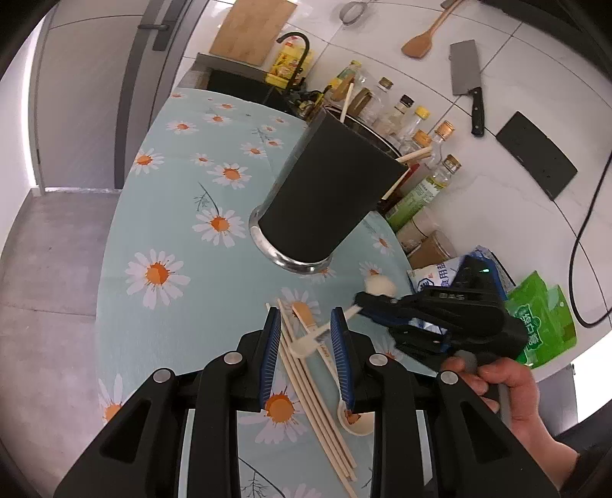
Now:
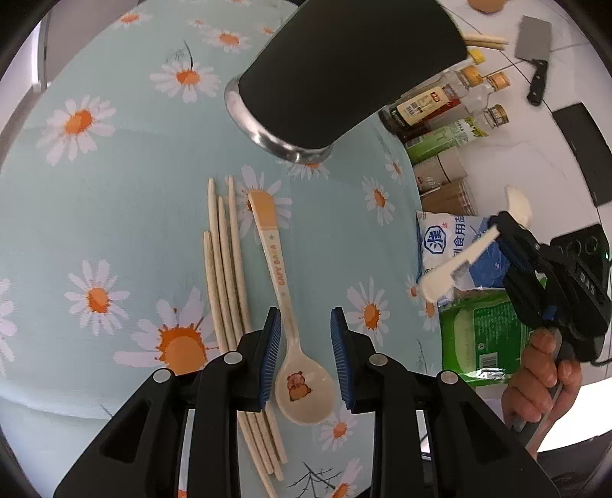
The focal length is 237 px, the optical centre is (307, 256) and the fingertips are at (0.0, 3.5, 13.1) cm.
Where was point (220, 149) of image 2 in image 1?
[264, 280]
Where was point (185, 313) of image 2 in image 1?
[275, 385]
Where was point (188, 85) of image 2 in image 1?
[223, 231]
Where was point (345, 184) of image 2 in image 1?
[348, 276]
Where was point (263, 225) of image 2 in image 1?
[306, 324]
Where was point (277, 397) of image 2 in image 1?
[341, 421]
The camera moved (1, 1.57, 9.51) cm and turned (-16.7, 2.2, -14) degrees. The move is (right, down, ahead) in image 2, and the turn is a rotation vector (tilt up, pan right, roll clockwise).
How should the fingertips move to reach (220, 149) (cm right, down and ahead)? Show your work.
Same point in image 1: (264, 280)
Lens distortion: too large to triangulate
Depth by eye ≈ 14.5 cm
Right of the camera ≈ -6.1 cm
Down from the camera ≈ -7.4 cm
From the fingertips = (right, down, depth) - fingertips = (-6.1, -7.4, 14.5) - (0.0, 3.5, 13.1) = (-6.1, -10.9, 1.4) cm
Between the fingers? no
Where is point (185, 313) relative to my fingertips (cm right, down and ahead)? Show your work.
Same point in image 1: (275, 385)
Lens distortion: too large to triangulate
Depth by eye ≈ 11.1 cm
Right of the camera ≈ -6.5 cm
Down from the camera ≈ 3.0 cm
From the fingertips = (right, down, depth) - fingertips = (-6.5, 3.0, 11.1) - (0.0, 3.5, 13.1) = (-6.5, -0.5, -2.0) cm
Between the fingers? no
